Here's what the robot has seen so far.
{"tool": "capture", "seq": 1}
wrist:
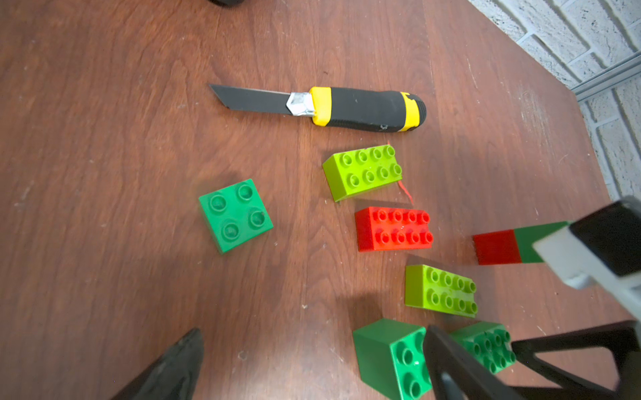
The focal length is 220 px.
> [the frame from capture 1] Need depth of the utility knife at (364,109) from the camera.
19.9 cm
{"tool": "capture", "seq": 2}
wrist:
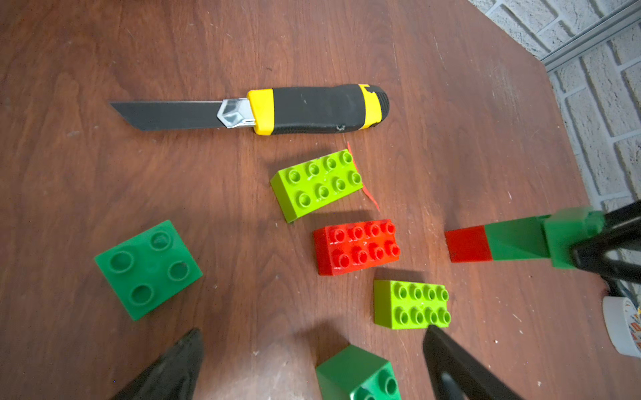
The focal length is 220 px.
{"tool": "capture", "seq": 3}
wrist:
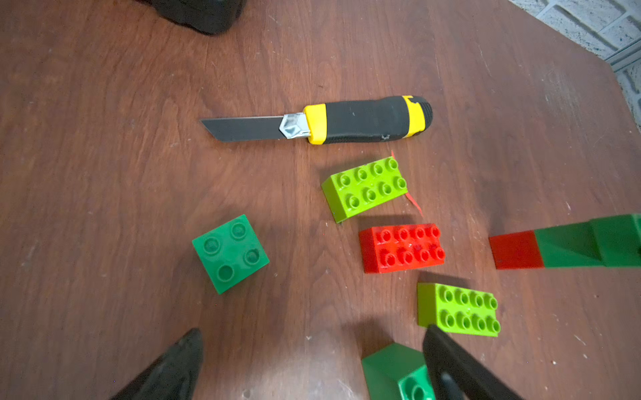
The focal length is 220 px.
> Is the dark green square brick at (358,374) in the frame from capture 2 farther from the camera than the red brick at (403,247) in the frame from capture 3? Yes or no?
no
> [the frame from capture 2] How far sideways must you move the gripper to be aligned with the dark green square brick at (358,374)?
2.4 cm right
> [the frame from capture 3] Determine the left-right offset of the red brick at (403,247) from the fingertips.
6.5 cm right
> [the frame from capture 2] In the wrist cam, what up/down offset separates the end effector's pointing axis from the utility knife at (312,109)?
7.2 cm up
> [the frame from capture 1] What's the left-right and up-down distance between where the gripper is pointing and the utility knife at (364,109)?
4.3 cm right, then 7.0 cm up
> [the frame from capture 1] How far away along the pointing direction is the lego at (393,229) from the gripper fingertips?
8.9 cm
